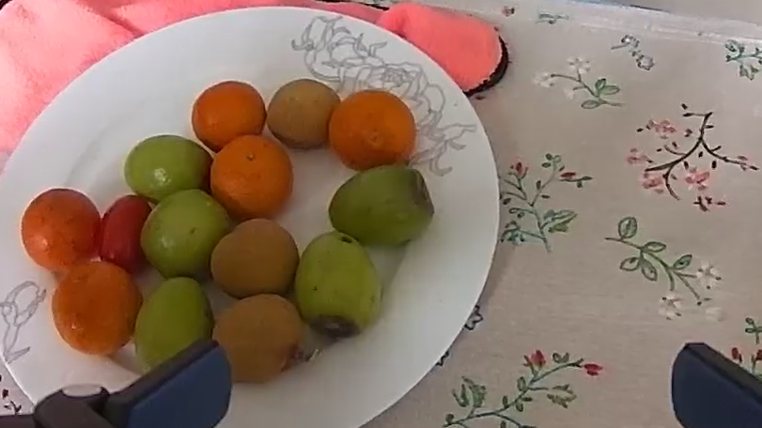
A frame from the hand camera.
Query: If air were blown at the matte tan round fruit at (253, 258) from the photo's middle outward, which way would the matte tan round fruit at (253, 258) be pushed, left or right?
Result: left
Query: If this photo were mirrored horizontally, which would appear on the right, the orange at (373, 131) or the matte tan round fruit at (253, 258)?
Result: the matte tan round fruit
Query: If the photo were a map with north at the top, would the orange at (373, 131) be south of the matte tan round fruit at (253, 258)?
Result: no
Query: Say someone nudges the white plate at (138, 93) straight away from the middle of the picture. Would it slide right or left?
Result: left
